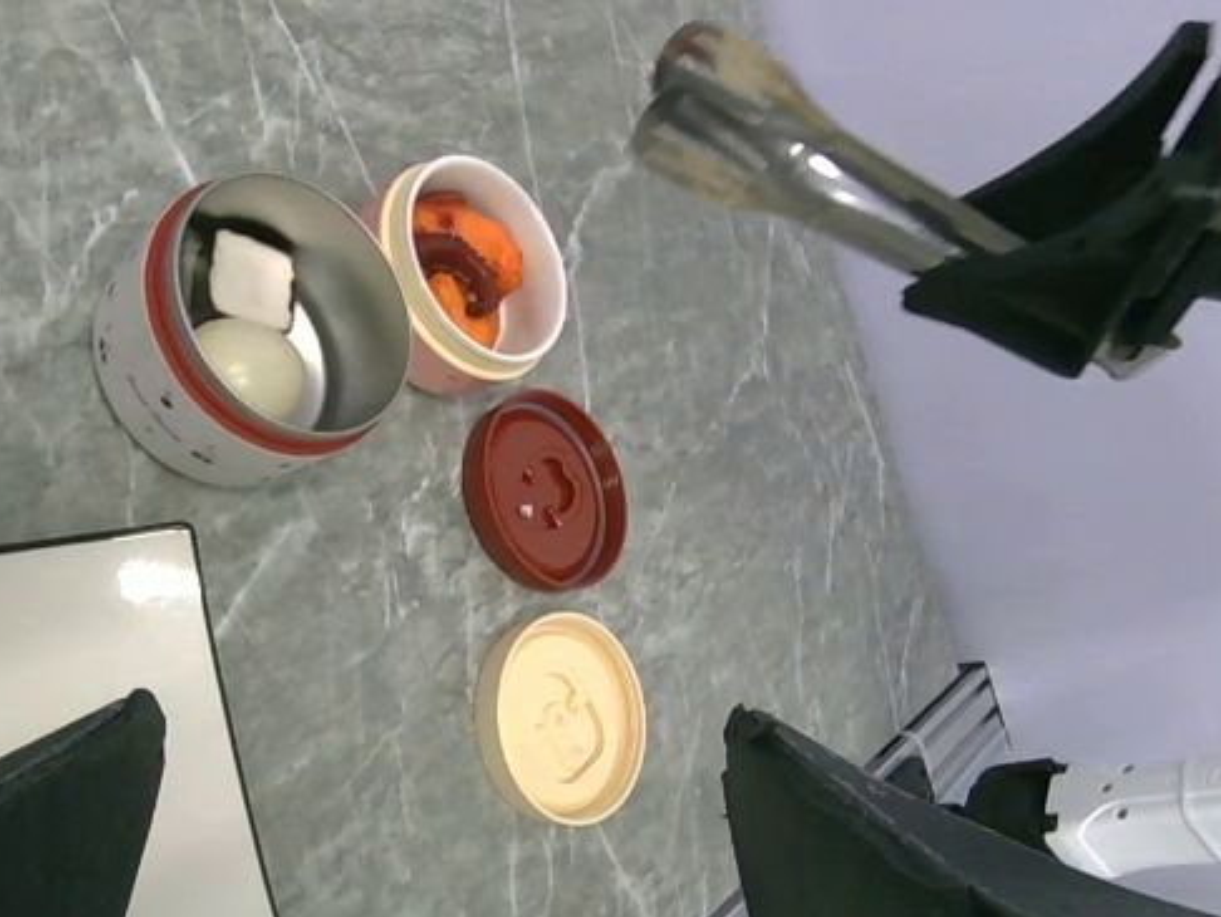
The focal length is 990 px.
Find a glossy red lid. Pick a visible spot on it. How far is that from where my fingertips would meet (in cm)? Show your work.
Where the fingertips would meet: at (440, 726), depth: about 14.9 cm
Glossy red lid: at (546, 501), depth: about 57.8 cm
Ahead = object depth - fingertip depth = 57.8 - 14.9 = 42.9 cm
Right of the fingertips: about 4.5 cm
Down from the fingertips: about -8.1 cm
Distance = sqrt(ahead^2 + right^2 + down^2) = sqrt(42.9^2 + 4.5^2 + (-8.1)^2) = 43.9 cm
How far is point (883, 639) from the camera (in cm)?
83.0
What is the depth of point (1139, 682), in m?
0.868
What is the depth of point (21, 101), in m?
0.409
